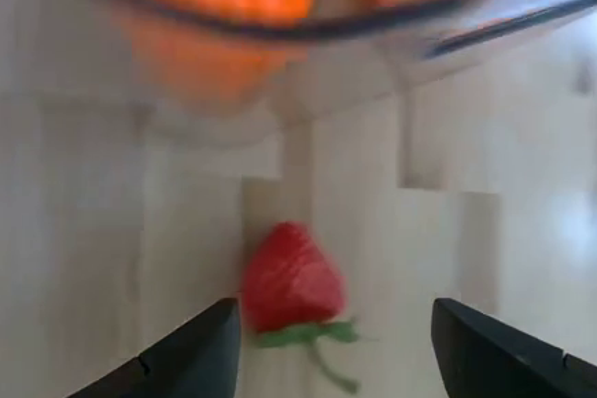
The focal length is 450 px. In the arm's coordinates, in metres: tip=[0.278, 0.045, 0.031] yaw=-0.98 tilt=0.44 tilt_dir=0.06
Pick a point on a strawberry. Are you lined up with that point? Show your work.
Strawberry: pixel (294, 299)
Going straight down, the gripper lands at: (327, 307)
Offset right in the picture ≈ -0.010 m
Offset up in the picture ≈ 0.003 m
Picture right, in the arm's axes = (cos(yaw), sin(yaw)) = (cos(-0.98), sin(-0.98)) = (0.557, -0.830)
Picture up, in the arm's axes = (-sin(yaw), cos(yaw)) = (0.830, 0.557)
Move = offset right * picture right + offset up * picture up = -0.010 * (0.557, -0.830) + 0.003 * (0.830, 0.557) = (-0.003, 0.010) m
New position = tip + move = (0.278, 0.045) + (-0.003, 0.010) = (0.275, 0.055) m
Distance to move = sqrt((-0.003)^2 + 0.010^2) = 0.010 m
Lined up (within 0.02 m)? 0.010 < 0.02, so yes
